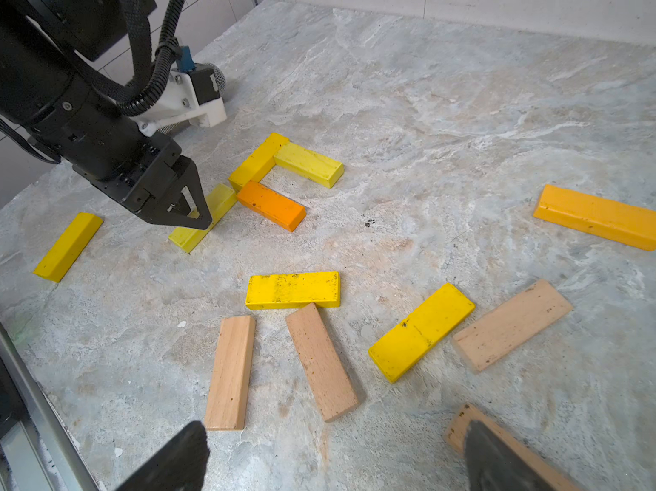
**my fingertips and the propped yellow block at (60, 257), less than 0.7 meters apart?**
yes

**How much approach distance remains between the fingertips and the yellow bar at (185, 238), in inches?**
10 inches

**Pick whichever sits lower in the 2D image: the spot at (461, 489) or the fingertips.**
the spot at (461, 489)

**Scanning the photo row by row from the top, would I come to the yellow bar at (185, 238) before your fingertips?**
yes

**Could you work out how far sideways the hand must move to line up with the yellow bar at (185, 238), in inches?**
left by 7 inches

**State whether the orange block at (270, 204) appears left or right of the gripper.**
left

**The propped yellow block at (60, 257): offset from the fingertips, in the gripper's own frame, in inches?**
left by 13 inches, down by 2 inches, forward by 10 inches

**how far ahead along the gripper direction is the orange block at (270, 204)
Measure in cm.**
27 centimeters

